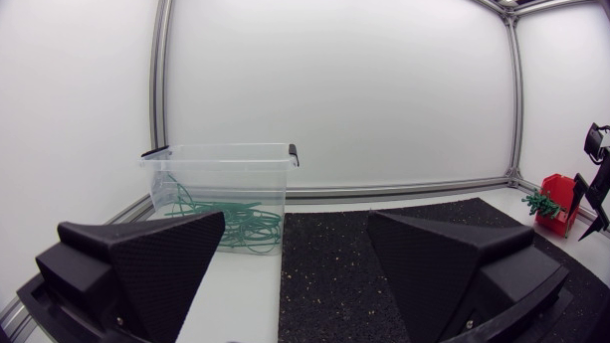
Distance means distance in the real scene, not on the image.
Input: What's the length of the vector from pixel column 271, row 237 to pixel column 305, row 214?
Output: 16.4 centimetres
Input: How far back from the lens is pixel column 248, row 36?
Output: 53.2 centimetres
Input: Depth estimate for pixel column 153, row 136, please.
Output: 53.0 centimetres
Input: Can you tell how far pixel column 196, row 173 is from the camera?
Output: 31.6 centimetres
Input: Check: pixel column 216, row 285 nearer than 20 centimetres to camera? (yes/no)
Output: no
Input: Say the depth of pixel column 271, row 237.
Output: 36.9 centimetres
